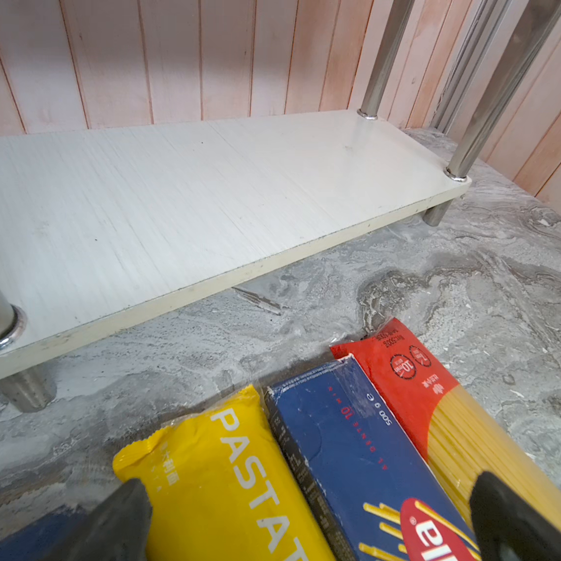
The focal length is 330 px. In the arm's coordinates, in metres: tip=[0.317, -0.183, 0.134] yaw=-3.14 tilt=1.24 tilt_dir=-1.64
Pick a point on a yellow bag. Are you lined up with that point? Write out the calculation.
Yellow bag: at (234, 534)
Going straight down, the gripper lands at: (269, 556)
Error right in the picture ≈ -0.017 m
Error up in the picture ≈ 0.008 m
Picture right, in the arm's axes = (cos(yaw), sin(yaw)) = (cos(-3.14), sin(-3.14)) = (-1.000, -0.002)
Picture up, in the arm's axes = (-sin(yaw), cos(yaw)) = (0.002, -1.000)
Move = error right × picture right + error up × picture up = -0.017 × (-1.000, -0.002) + 0.008 × (0.002, -1.000) = (0.017, -0.008) m
Target = tip + move = (0.317, -0.183) + (0.017, -0.008) = (0.334, -0.191) m
Distance to move = √(0.017² + (-0.008)²) = 0.019 m
Lined up (within 0.02 m)? 0.019 < 0.02, so yes
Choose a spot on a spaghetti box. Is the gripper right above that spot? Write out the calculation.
Spaghetti box: at (398, 534)
Going straight down, the gripper lands at: (269, 556)
Error right in the picture ≈ 0.065 m
Error up in the picture ≈ 0.009 m
Picture right, in the arm's axes = (cos(yaw), sin(yaw)) = (cos(-3.14), sin(-3.14)) = (-1.000, -0.002)
Picture up, in the arm's axes = (-sin(yaw), cos(yaw)) = (0.002, -1.000)
Move = error right × picture right + error up × picture up = 0.065 × (-1.000, -0.002) + 0.009 × (0.002, -1.000) = (-0.065, -0.009) m
Target = tip + move = (0.317, -0.183) + (-0.065, -0.009) = (0.252, -0.192) m
Distance to move = √((-0.065)² + (-0.009)²) = 0.066 m
Lined up (within 0.02 m)? 0.066 ≥ 0.02, so no
